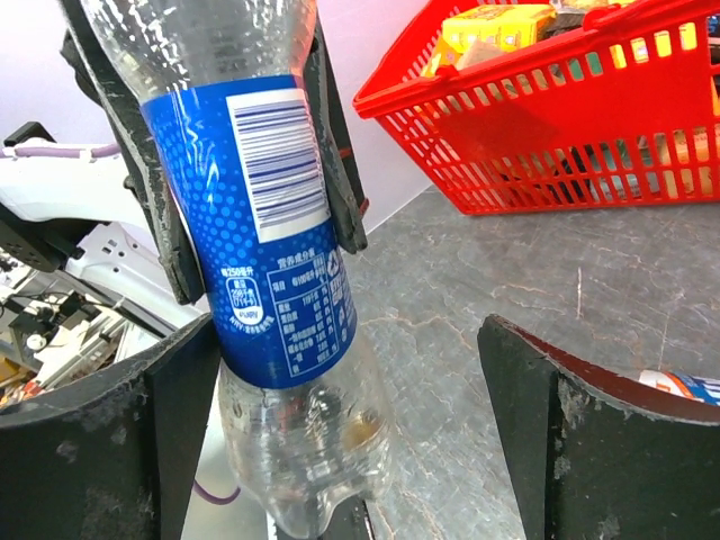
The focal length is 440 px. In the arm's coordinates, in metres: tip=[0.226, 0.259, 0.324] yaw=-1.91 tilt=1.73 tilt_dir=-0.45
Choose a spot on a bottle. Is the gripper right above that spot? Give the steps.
Bottle: at (210, 68)
Spot straight below the gripper: (351, 323)
Offset right in the image ≈ 0.021 m, after correcting for the viewing angle (in raw pixels, the point is left of the landing spot)
Offset up in the image ≈ -0.001 m
Image right, in the arm's axes = (cos(yaw), sin(yaw)) = (cos(-1.91), sin(-1.91)) = (-0.333, -0.943)
Image up, in the arm's axes = (-sin(yaw), cos(yaw)) = (0.943, -0.333)
Move = offset right * image right + offset up * image up = 0.021 * (-0.333, -0.943) + (-0.001) * (0.943, -0.333) = (-0.008, -0.019) m
Goal = tip + move = (0.226, 0.259) + (-0.008, -0.019) = (0.218, 0.240) m
Distance to move = sqrt((-0.008)^2 + (-0.019)^2) = 0.021 m
Lined up (within 0.02 m)? 0.021 >= 0.02, so no
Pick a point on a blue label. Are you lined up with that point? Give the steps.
Blue label: at (236, 141)
Spot straight below the gripper: (351, 323)
Offset right in the image ≈ 0.017 m, after correcting for the viewing angle (in raw pixels, the point is left of the landing spot)
Offset up in the image ≈ -0.008 m, after correcting for the viewing angle (in raw pixels, the point is above the landing spot)
Image right, in the arm's axes = (cos(yaw), sin(yaw)) = (cos(-1.91), sin(-1.91)) = (-0.333, -0.943)
Image up, in the arm's axes = (-sin(yaw), cos(yaw)) = (0.943, -0.333)
Move = offset right * image right + offset up * image up = 0.017 * (-0.333, -0.943) + (-0.008) * (0.943, -0.333) = (-0.013, -0.013) m
Goal = tip + move = (0.226, 0.259) + (-0.013, -0.013) = (0.213, 0.246) m
Distance to move = sqrt((-0.013)^2 + (-0.013)^2) = 0.018 m
Lined up (within 0.02 m)? 0.018 < 0.02, so yes
